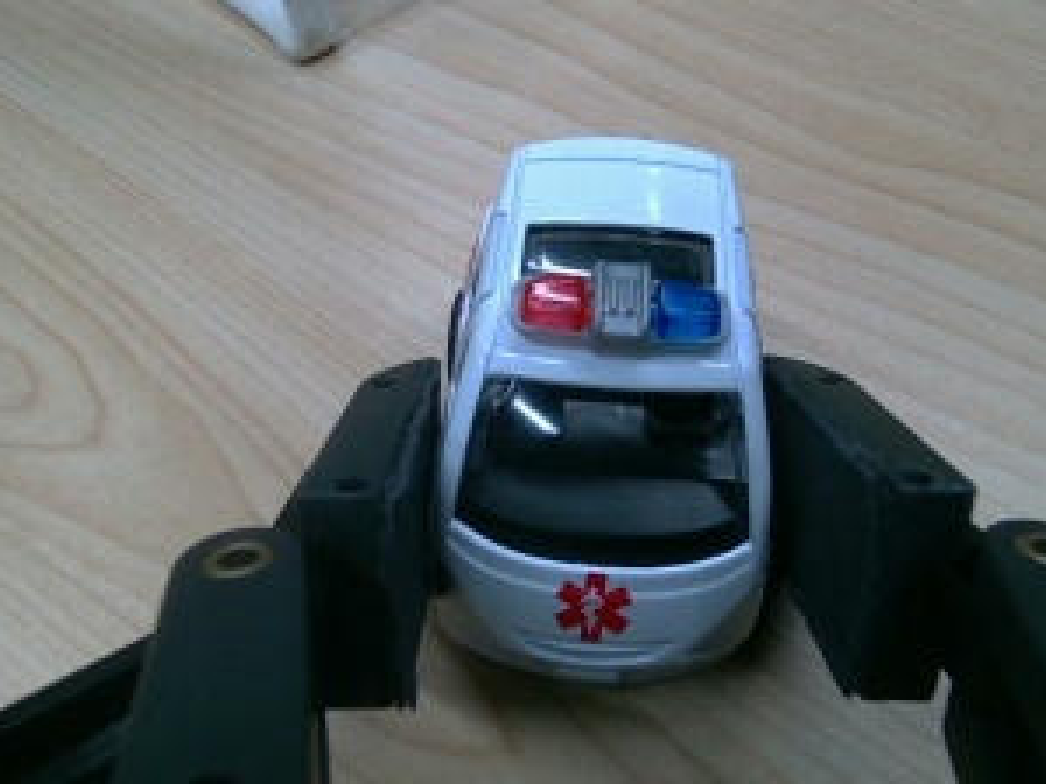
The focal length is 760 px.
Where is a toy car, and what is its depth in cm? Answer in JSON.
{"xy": [603, 474], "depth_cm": 7.9}
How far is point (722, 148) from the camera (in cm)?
15.0
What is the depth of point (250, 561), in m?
0.07
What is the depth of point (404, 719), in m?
0.10
